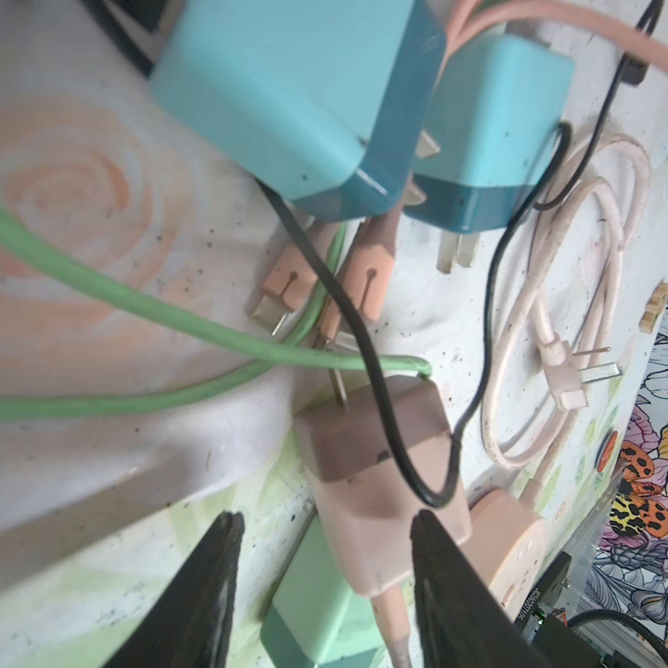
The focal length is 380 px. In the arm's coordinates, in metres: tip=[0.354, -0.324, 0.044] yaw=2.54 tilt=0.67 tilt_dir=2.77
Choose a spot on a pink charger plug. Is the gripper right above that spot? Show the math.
Pink charger plug: pixel (378, 480)
Spot straight below the gripper: (264, 470)
Offset right in the image ≈ 0.019 m
Offset up in the image ≈ 0.006 m, after correcting for the viewing angle (in raw pixels, the point is below the landing spot)
Image right, in the arm's axes = (cos(yaw), sin(yaw)) = (cos(2.54), sin(2.54)) = (-0.824, 0.566)
Image up, in the arm's axes = (-sin(yaw), cos(yaw)) = (-0.566, -0.824)
Move = offset right · image right + offset up · image up = 0.019 · (-0.824, 0.566) + 0.006 · (-0.566, -0.824) = (-0.019, 0.006) m
Target = tip + move = (0.354, -0.324) + (-0.019, 0.006) = (0.335, -0.318) m
Length of the move = √((-0.019)² + 0.006²) = 0.01992 m
Lined up (within 0.02 m)? 0.01992 < 0.02, so yes
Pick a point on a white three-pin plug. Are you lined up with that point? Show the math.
White three-pin plug: pixel (564, 370)
Spot straight below the gripper: (264, 470)
Offset right in the image ≈ 0.172 m
Offset up in the image ≈ -0.010 m, after correcting for the viewing angle (in raw pixels, the point is above the landing spot)
Image right, in the arm's axes = (cos(yaw), sin(yaw)) = (cos(2.54), sin(2.54)) = (-0.824, 0.566)
Image up, in the arm's axes = (-sin(yaw), cos(yaw)) = (-0.566, -0.824)
Move = offset right · image right + offset up · image up = 0.172 · (-0.824, 0.566) + (-0.010) · (-0.566, -0.824) = (-0.136, 0.106) m
Target = tip + move = (0.354, -0.324) + (-0.136, 0.106) = (0.218, -0.218) m
Length of the move = √((-0.136)² + 0.106²) = 0.172 m
Lined up (within 0.02 m)? 0.172 ≥ 0.02, so no
